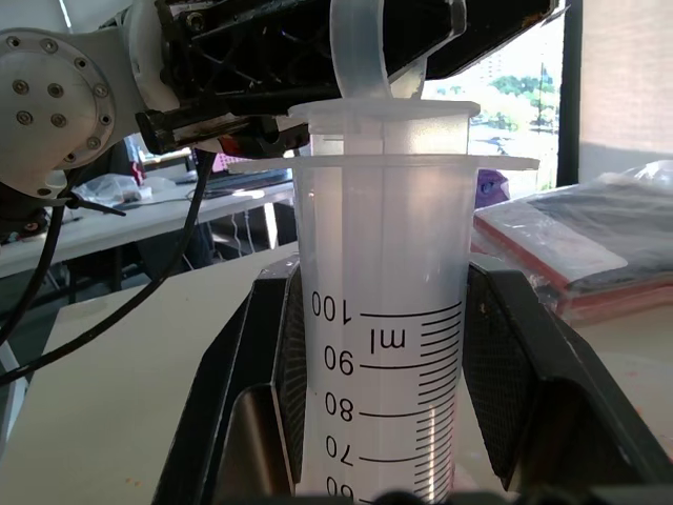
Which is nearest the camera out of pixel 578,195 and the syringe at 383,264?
The syringe at 383,264.
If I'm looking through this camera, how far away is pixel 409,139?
73 mm.
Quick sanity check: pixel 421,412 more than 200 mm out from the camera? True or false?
False.
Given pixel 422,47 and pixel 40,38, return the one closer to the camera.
Pixel 422,47.
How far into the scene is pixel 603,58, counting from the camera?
864 mm.
